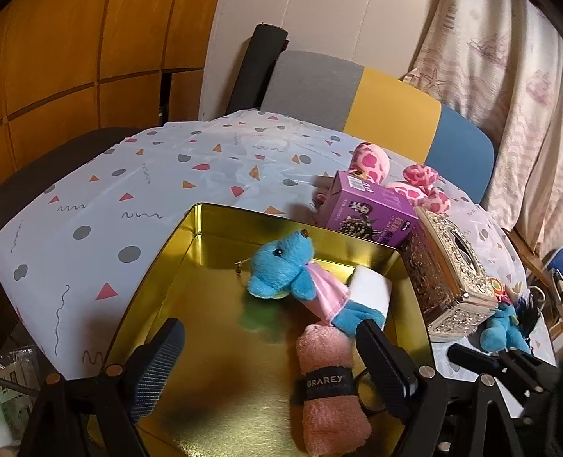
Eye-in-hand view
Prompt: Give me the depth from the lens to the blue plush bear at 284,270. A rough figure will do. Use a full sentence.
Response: The distance from the camera to the blue plush bear at 284,270 comes out to 217 mm.

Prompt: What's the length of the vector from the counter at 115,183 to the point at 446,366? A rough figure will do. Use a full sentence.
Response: The distance of the counter at 115,183 from the point at 446,366 is about 618 mm.

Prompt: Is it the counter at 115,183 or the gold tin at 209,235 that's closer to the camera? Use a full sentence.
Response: In the comparison between the counter at 115,183 and the gold tin at 209,235, the closer to the camera is the gold tin.

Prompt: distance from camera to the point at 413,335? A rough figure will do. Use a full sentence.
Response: In this image, the depth of the point at 413,335 is roughly 216 mm.

